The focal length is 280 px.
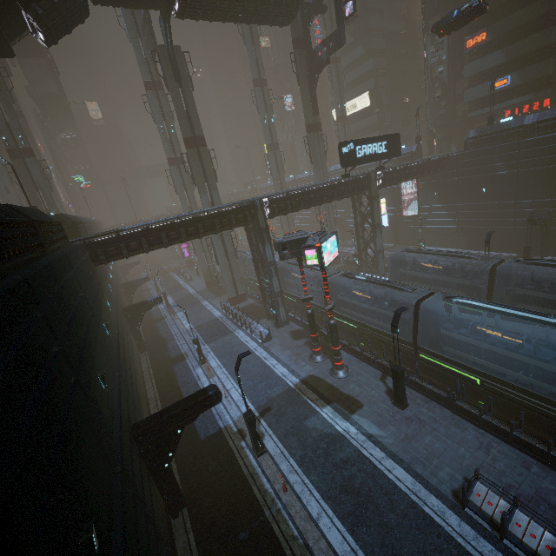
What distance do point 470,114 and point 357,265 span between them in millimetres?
27029

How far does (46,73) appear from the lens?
50.5m

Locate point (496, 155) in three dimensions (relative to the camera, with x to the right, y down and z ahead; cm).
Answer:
(2361, -1329, 3005)

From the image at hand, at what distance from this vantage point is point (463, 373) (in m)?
14.6

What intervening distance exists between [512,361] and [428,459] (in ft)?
23.9

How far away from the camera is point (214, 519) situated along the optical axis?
11812mm

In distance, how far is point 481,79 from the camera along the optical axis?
3678cm

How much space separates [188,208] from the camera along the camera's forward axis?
39719 millimetres

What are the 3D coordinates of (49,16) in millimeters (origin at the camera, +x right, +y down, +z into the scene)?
(-15555, -17799, 18891)

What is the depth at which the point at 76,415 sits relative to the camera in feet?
20.3

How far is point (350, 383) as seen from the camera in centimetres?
1772

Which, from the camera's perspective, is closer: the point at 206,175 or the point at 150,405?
the point at 150,405

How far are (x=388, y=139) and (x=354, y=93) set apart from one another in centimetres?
3883

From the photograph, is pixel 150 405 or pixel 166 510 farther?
pixel 150 405

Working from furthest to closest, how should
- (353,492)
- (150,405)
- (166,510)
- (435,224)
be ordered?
(435,224), (150,405), (166,510), (353,492)

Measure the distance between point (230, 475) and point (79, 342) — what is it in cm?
988

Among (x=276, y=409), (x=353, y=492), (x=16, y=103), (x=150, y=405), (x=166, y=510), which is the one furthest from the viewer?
(x=16, y=103)

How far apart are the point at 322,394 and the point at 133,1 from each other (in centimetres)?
3384

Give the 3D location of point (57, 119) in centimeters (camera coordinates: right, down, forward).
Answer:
(-5238, -3771, 6612)

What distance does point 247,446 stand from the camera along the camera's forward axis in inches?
589

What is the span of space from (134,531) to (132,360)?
14075mm

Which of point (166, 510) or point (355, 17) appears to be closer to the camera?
point (166, 510)

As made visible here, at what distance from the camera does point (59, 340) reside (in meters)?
7.23
